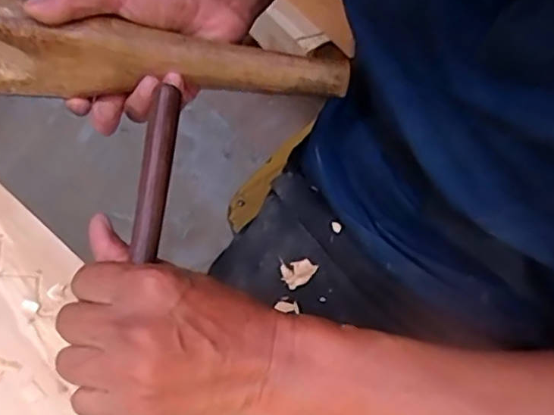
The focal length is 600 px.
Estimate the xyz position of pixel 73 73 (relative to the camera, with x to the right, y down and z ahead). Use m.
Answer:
(-0.142, -0.092, 0.410)

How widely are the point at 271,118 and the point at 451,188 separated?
89.7 centimetres

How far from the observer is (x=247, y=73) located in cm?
42.2

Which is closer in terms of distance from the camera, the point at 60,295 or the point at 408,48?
the point at 408,48

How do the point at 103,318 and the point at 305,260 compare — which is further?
the point at 305,260

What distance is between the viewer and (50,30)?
1.272ft

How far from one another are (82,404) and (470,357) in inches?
8.04

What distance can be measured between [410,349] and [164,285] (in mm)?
133

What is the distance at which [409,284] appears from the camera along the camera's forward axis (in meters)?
0.450

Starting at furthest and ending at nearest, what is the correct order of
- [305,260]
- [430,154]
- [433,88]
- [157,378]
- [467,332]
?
[305,260], [467,332], [430,154], [433,88], [157,378]

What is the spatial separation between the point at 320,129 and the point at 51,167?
848 millimetres

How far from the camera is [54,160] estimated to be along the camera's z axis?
4.016 ft

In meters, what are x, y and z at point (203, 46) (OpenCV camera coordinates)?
(-0.051, -0.109, 0.413)

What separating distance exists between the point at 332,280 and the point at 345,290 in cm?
1.4

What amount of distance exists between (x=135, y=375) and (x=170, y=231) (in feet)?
2.864

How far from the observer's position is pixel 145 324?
0.288 m

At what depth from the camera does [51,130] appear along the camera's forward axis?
48.72 inches

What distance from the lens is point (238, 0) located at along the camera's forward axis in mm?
436

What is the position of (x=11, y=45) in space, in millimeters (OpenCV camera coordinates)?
(-177, -108, 392)

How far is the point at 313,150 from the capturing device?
0.531m

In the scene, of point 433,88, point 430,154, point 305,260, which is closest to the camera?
point 433,88

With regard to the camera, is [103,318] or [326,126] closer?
[103,318]

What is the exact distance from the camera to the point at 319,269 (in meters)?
0.484
